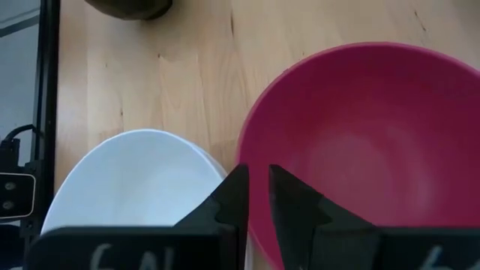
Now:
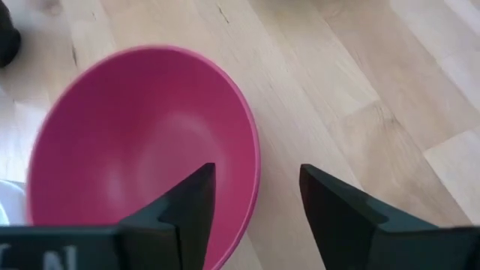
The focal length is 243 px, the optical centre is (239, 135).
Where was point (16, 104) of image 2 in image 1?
[161, 59]
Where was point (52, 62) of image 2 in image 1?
[206, 26]
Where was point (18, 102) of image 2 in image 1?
[164, 58]
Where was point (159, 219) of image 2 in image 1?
on the gripper
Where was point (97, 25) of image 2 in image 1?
[263, 0]
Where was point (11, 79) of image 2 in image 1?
[159, 32]
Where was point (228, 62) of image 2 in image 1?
hidden
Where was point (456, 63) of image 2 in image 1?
out of view
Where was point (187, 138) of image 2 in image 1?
[363, 145]
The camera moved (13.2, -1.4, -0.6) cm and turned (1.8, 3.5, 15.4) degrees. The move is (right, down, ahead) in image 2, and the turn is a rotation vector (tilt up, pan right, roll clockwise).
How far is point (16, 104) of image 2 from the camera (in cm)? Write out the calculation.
In image 1: (161, 59)
Lens distortion: small
With the camera's turn undone = (161, 59) rotated by (-1.8, -3.5, -15.4) degrees = (128, 91)
Parallax in x = 128 − 16 = 112 px
Pixels from centre = 128 − 239 = -111 px
Depth = (focal length × move right − pixels from centre × move ahead) / parallax = (243 × 13.2 − (-111) × (-0.6)) / 112 = (3207.6 − 66.6) / 112 = 3141 / 112 = 28.0 cm
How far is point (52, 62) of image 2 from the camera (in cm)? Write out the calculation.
In image 1: (206, 26)
Lens distortion: small
With the camera's turn undone = (206, 26) rotated by (-1.8, -3.5, -15.4) degrees = (165, 48)
Parallax in x = 165 − 52 = 113 px
Pixels from centre = 165 − 239 = -74 px
Depth = (focal length × move right − pixels from centre × move ahead) / parallax = (243 × 13.2 − (-74) × (-0.6)) / 113 = (3207.6 − 44.4) / 113 = 3163.2 / 113 = 28.0 cm
